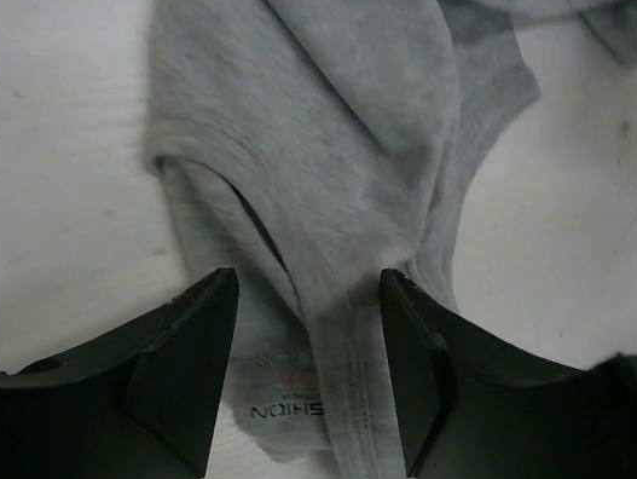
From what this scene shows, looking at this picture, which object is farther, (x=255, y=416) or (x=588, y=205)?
(x=588, y=205)

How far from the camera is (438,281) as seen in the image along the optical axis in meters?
0.19

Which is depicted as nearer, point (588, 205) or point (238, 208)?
point (238, 208)

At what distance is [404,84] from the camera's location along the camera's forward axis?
0.553 ft

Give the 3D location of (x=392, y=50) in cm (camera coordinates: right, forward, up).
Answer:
(2.7, 16.7, 6.8)

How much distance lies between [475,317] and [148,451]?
17.3 cm

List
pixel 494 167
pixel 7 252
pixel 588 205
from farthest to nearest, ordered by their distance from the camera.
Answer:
pixel 588 205 > pixel 494 167 > pixel 7 252

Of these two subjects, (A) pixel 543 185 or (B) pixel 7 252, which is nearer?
(B) pixel 7 252

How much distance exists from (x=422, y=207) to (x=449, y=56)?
0.186ft

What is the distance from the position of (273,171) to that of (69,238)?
0.07 metres

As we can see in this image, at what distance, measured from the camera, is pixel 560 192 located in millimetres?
238

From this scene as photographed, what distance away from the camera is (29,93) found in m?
0.15

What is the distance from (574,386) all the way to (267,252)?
120 millimetres

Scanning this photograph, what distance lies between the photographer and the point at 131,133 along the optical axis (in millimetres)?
158

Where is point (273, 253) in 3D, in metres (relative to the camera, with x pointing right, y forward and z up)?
(-0.015, 0.155, -0.004)

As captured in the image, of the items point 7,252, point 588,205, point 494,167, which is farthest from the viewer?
point 588,205

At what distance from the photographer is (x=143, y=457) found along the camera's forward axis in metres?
0.08

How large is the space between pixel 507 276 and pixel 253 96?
0.486 feet

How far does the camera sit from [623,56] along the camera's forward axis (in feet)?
0.83

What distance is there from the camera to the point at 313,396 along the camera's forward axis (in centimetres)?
16.2

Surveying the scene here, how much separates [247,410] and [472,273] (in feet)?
0.39

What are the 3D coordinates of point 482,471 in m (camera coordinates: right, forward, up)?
(0.022, 0.063, -0.031)

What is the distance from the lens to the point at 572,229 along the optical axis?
24.3cm
